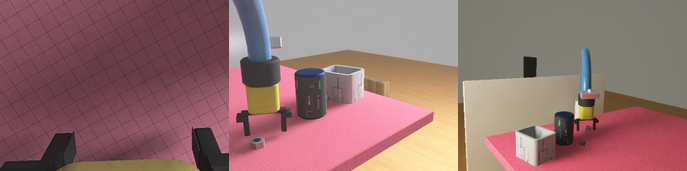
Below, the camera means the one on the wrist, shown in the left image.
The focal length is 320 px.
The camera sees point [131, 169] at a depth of 11.1 cm.
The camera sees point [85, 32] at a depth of 17.1 cm.
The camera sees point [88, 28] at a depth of 17.0 cm.
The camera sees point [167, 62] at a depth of 17.0 cm.
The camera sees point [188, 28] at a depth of 16.3 cm.
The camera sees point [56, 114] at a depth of 18.7 cm.
